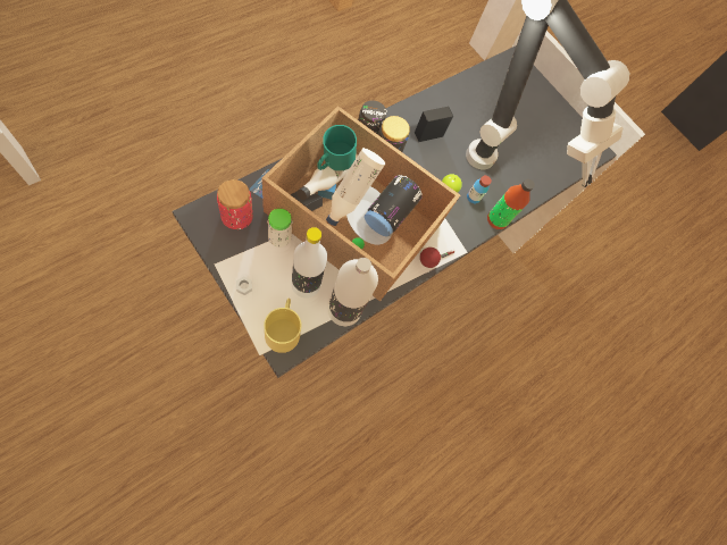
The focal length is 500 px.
### Need depth of the jar at [235, 204] from the camera.
4.0 feet

### Need depth of the bottle at [309, 265] from the camera.
3.6 feet

### Need depth of the spot at pixel [340, 208] from the camera.
3.9 feet

### Need depth of the spot at pixel [335, 172] from the camera.
4.3 feet

### Need depth of the spot at pixel [451, 350] from the camera.
7.0 feet

